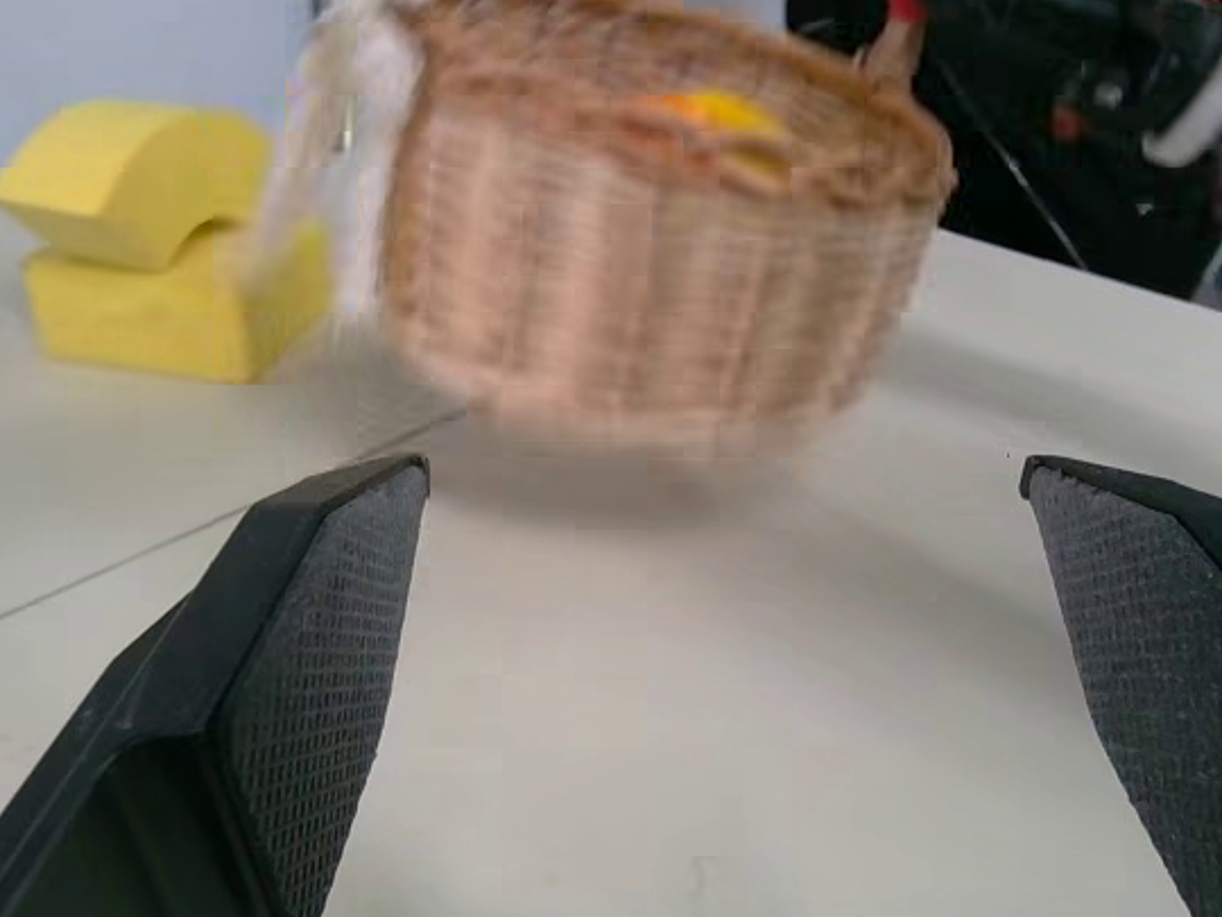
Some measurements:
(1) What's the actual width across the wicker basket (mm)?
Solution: The wicker basket: about 167 mm.
